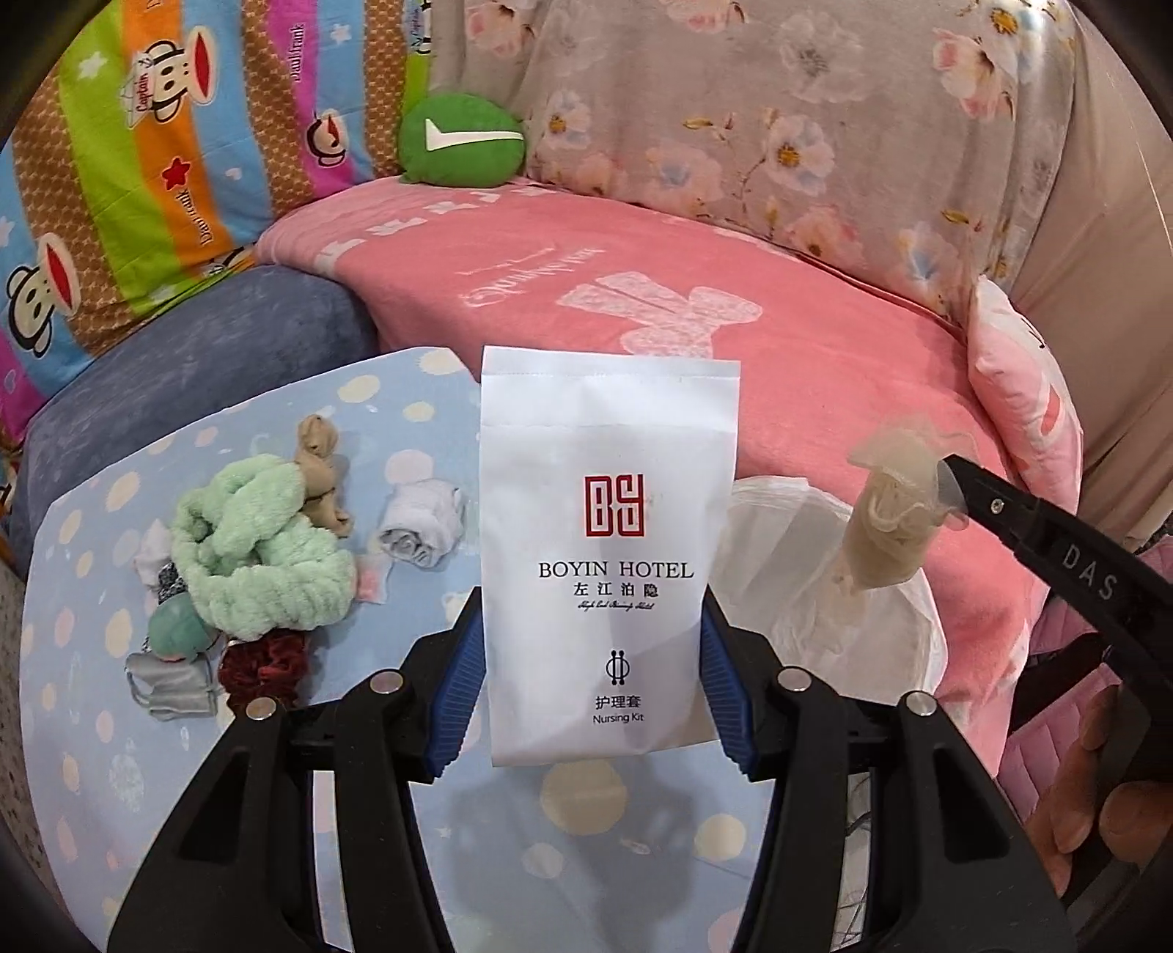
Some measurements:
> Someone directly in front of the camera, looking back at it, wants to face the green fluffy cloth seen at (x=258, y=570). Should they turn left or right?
right
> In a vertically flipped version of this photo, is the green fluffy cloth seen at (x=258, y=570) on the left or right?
left
